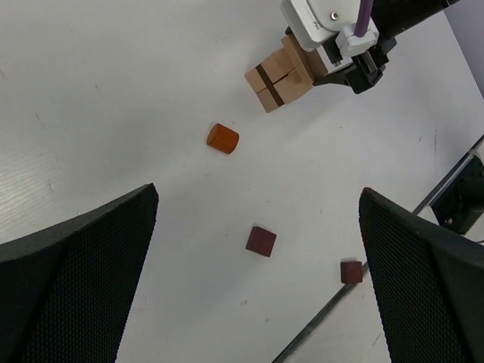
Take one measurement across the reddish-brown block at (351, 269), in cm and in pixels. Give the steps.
Real size ≈ 3.1 cm
Edges: (351, 261), (351, 283)
Size in the image = 283 - 261 = 22 px
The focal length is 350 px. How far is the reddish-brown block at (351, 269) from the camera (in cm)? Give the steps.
Distance = focal length * real size / size in the image = 350 * 3.1 / 22 = 49.3 cm
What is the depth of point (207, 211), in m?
0.418
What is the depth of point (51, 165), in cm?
34.4
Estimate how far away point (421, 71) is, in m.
0.688
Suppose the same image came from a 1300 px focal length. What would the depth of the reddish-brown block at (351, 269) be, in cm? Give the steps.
Distance = focal length * real size / size in the image = 1300 * 3.1 / 22 = 183.2 cm
